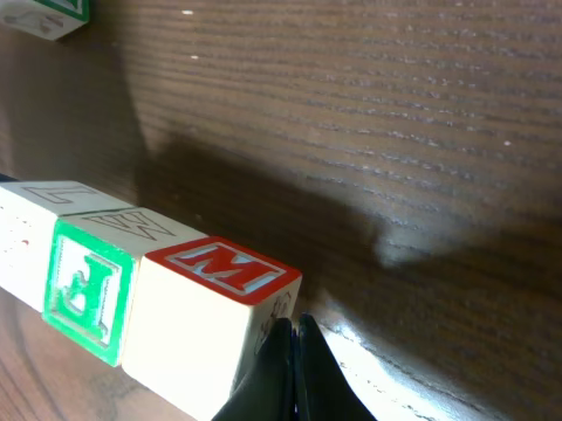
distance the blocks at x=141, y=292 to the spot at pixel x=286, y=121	6.5 cm
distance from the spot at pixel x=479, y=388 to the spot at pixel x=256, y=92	10.4 cm
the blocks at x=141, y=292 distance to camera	9.1 cm
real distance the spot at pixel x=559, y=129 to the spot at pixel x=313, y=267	7.0 cm
